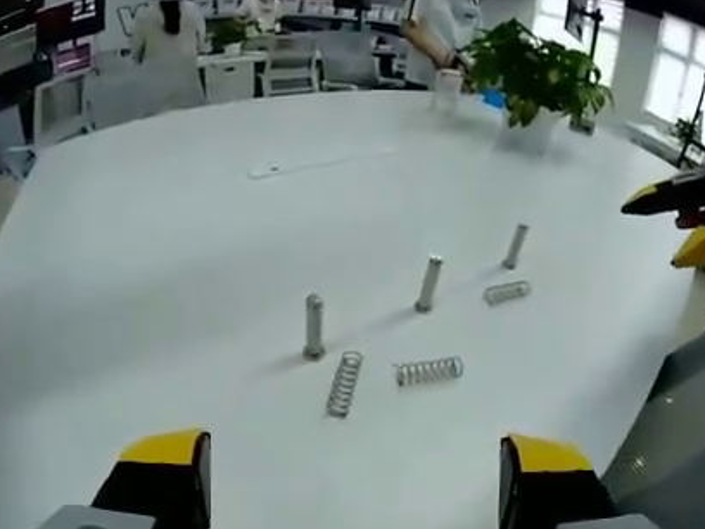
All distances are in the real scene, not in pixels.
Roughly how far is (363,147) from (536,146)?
0.479 m

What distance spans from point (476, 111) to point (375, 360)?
117.0cm

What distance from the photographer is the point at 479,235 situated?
457mm

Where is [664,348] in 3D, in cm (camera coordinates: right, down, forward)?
(36.0, 9.5, 30.1)

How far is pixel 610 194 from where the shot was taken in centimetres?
68.0

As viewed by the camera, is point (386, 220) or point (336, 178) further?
point (336, 178)

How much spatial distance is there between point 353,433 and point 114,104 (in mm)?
1237

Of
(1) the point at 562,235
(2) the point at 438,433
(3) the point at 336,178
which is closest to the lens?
(2) the point at 438,433

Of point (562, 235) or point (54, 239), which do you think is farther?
point (562, 235)

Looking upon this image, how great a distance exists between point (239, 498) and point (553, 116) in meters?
0.985

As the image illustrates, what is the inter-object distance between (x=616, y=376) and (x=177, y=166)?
0.702 metres

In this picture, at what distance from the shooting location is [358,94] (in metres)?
1.211

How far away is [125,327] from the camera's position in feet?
0.934

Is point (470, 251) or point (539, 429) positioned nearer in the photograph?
point (539, 429)

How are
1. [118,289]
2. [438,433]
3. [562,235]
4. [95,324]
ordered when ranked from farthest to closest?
[562,235] > [118,289] > [95,324] > [438,433]

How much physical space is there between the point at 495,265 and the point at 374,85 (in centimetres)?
226.0

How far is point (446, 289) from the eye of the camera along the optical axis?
36.3 centimetres

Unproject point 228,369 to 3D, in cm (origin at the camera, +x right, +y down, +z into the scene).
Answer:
(-9.7, 8.1, 26.6)

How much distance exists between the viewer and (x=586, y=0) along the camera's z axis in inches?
58.42

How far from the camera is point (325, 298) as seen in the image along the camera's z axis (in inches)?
13.41

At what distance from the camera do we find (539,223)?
0.507m

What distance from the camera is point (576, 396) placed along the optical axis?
0.257m

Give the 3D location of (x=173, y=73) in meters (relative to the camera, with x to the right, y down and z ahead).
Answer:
(-0.664, -0.708, 1.106)
